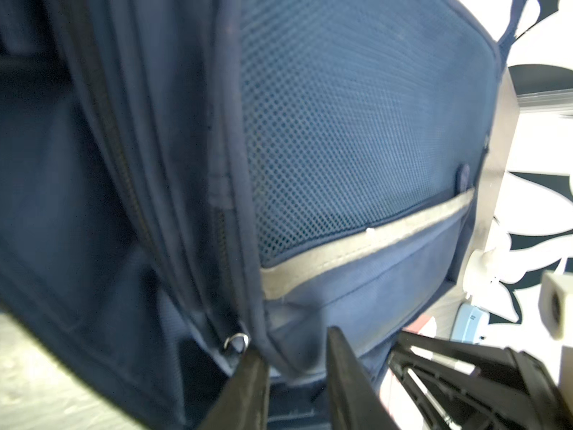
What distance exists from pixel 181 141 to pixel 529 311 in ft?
2.540

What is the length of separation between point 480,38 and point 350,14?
4.93 inches

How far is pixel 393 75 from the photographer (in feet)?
0.295

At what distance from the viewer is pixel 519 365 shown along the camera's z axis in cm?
14.9

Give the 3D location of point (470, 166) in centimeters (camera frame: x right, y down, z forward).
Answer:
(14.1, -3.5, 17.8)

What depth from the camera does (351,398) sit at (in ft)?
0.202

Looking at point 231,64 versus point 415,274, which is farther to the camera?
point 415,274

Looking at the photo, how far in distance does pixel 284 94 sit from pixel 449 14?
4.14 inches

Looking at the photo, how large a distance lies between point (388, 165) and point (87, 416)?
173 millimetres

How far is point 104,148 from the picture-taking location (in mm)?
66

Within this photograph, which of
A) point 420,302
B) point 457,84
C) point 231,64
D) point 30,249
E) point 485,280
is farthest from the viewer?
point 485,280

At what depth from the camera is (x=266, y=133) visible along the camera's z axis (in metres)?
0.061

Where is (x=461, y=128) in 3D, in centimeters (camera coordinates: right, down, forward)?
(11.5, -5.3, 15.2)

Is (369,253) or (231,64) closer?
(231,64)

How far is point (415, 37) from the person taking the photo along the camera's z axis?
0.092m

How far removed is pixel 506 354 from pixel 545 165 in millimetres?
619

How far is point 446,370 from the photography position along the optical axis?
16.4 cm

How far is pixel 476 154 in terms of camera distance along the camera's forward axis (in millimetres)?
184

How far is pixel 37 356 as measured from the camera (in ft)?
0.337

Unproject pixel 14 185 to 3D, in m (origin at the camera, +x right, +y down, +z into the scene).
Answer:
(-0.074, -0.008, 0.069)

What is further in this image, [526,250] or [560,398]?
[526,250]

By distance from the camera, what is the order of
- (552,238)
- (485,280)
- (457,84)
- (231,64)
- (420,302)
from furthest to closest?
(552,238)
(485,280)
(420,302)
(457,84)
(231,64)

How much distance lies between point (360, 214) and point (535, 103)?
0.758m
